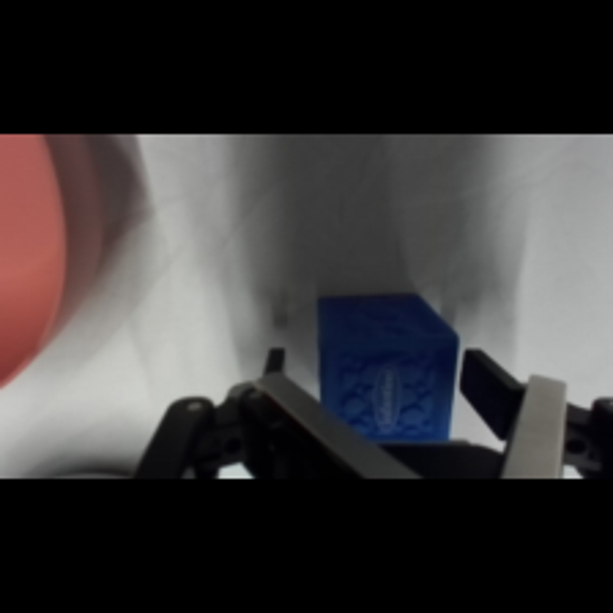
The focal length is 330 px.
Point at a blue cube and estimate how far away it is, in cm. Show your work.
Location: (384, 368)
Edges: (321, 368), (455, 368)
Size in pixels = 455 - 321 = 134 px
Actual size ≈ 5.2 cm
Depth = focal length * actual size / size in pixels = 330 * 5.2 / 134 = 12.8 cm
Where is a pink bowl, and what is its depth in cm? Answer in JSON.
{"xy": [28, 261], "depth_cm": 16.5}
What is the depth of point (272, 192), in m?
0.151
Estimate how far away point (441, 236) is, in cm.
15.6
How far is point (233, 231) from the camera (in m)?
0.157
